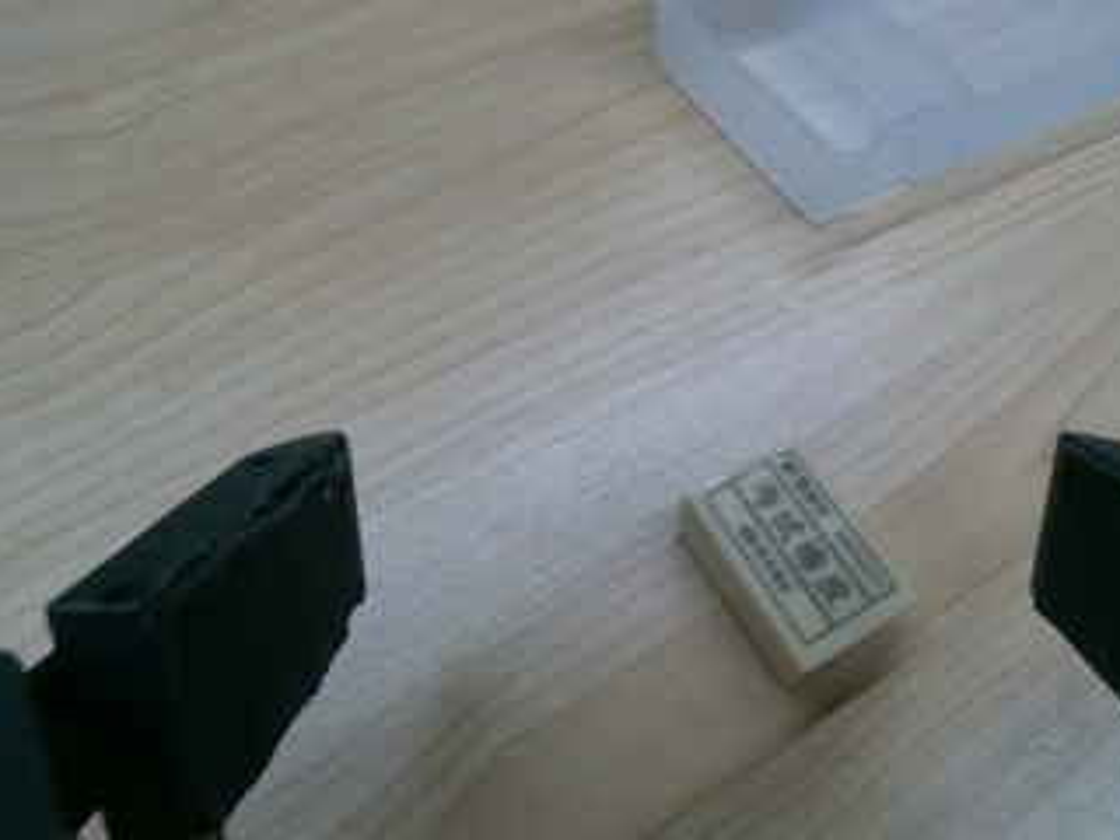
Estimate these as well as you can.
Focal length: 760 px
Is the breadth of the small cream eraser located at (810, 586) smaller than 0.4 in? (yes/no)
No
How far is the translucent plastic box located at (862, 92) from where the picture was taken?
Approximately 7.5 in
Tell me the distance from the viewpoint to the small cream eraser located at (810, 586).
Approximately 4.4 in
